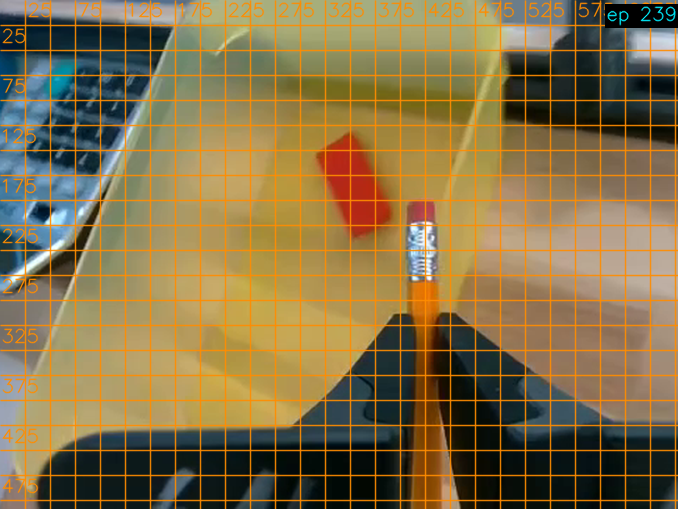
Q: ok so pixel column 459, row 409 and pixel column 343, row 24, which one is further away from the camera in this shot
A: pixel column 343, row 24
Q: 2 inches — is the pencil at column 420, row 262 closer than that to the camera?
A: No
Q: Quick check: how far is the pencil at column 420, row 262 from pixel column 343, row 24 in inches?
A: 4.5
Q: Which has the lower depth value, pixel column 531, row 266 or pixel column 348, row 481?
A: pixel column 348, row 481
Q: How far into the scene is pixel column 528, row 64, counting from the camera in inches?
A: 6.5
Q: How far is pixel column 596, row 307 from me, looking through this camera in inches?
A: 6.0
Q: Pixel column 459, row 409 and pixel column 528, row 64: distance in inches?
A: 5.5
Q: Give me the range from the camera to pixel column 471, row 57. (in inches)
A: 6.3
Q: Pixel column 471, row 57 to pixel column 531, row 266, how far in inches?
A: 3.1
